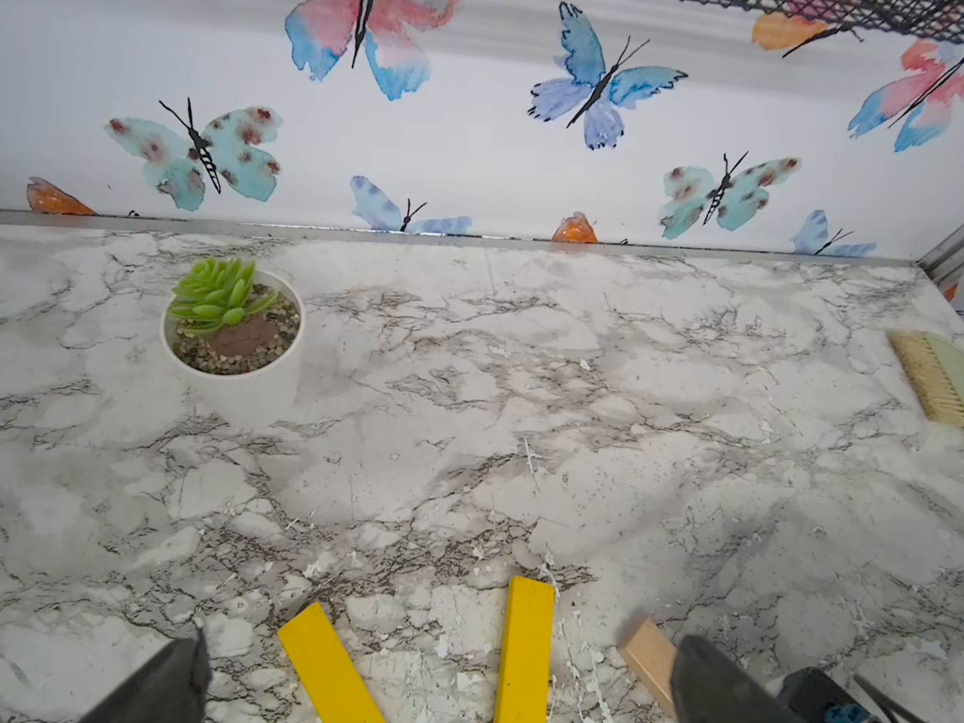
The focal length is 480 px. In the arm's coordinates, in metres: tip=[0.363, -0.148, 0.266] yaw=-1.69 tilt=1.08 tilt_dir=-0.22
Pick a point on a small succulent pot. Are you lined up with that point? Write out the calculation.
Small succulent pot: pixel (251, 398)
Going straight down, the gripper lands at: (359, 709)
Error right in the image ~ -0.090 m
Error up in the image ~ 0.168 m
Image right, in the arm's axes = (cos(yaw), sin(yaw)) = (cos(-1.69), sin(-1.69)) = (-0.119, -0.993)
Image up, in the arm's axes = (-sin(yaw), cos(yaw)) = (0.993, -0.119)
Move = error right * image right + error up * image up = -0.090 * (-0.119, -0.993) + 0.168 * (0.993, -0.119) = (0.178, 0.069) m
Goal = tip + move = (0.363, -0.148) + (0.178, 0.069) = (0.541, -0.079) m
Distance to move = sqrt(0.178**2 + 0.069**2) = 0.191 m
Lined up (within 0.02 m)? 0.191 >= 0.02, so no
